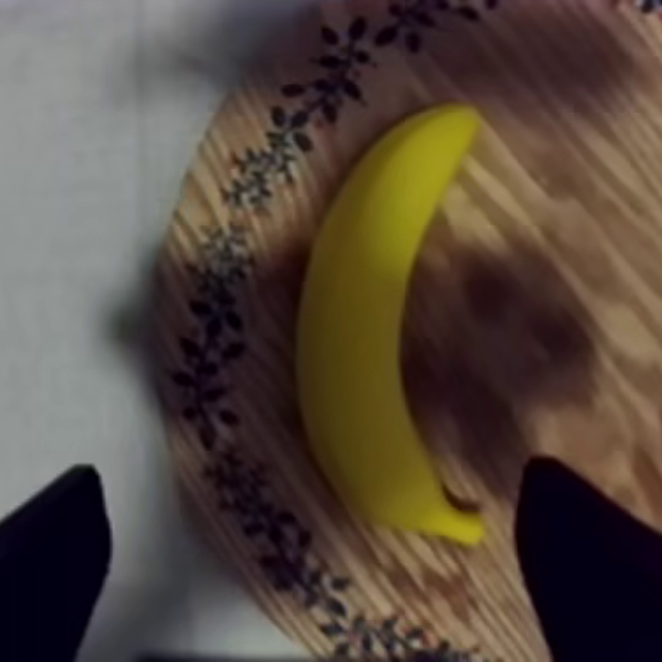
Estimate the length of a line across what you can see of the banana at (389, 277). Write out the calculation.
Physical span ≈ 12.9 cm
Edges: (388, 131), (391, 529)
Span in pixels = sqrt((391 - 388)^2 + (529 - 131)^2) = 398 px
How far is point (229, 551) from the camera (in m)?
0.232
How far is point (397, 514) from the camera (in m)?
0.219
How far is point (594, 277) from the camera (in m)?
0.230
